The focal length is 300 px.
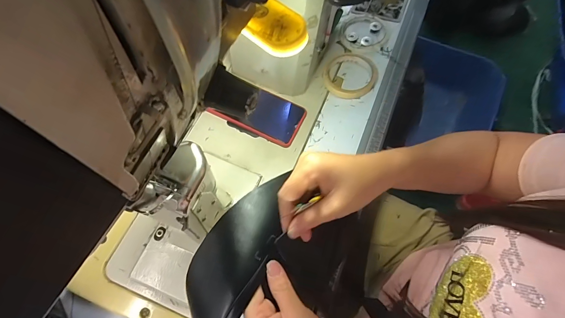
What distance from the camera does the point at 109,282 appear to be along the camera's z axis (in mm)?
399

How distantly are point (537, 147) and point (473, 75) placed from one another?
4.041 feet

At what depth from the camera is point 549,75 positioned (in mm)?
1360

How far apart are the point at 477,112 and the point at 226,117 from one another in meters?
1.330

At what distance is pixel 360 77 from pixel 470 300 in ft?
1.334

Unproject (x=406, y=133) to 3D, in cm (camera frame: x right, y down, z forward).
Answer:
(56.9, -11.6, 139.0)

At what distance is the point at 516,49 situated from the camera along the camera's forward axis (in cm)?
161.8

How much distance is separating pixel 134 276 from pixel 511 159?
48.9 cm

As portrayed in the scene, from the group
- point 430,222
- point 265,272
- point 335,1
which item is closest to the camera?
point 265,272

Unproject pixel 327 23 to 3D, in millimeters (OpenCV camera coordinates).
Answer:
(69, -206, 460)

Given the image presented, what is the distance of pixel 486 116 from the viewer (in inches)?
54.36

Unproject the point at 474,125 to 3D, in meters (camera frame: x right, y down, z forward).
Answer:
(0.888, -0.155, 1.399)

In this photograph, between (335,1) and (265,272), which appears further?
(335,1)

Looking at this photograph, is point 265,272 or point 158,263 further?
point 158,263

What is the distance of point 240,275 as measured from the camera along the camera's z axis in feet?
0.957

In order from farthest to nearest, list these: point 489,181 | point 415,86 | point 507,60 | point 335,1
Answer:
1. point 507,60
2. point 415,86
3. point 489,181
4. point 335,1

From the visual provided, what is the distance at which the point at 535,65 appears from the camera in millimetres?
1638

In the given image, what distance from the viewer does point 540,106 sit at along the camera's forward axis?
4.378ft

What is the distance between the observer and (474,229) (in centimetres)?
29.6

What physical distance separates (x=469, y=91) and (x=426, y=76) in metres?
0.215

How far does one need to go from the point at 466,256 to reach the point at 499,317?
0.056 metres

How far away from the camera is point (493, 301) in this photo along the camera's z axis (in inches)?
9.55
